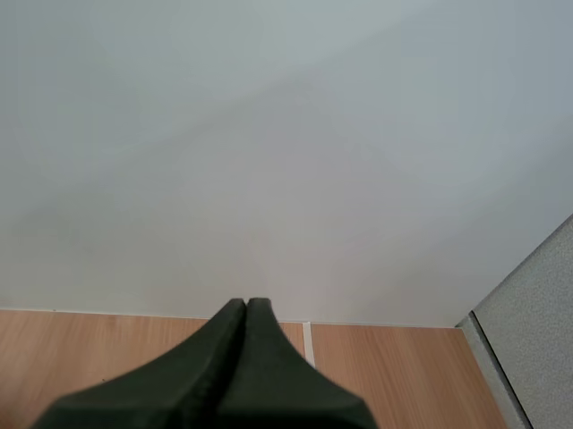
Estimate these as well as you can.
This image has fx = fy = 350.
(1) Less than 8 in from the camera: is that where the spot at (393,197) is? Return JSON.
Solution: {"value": false}
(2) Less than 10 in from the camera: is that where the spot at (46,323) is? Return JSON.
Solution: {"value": false}
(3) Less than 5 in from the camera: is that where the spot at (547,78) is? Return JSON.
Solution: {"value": false}
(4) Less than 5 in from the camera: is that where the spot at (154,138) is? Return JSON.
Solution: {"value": false}
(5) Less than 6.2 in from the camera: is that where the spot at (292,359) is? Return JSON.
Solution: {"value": true}
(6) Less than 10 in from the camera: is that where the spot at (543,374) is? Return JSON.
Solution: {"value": false}
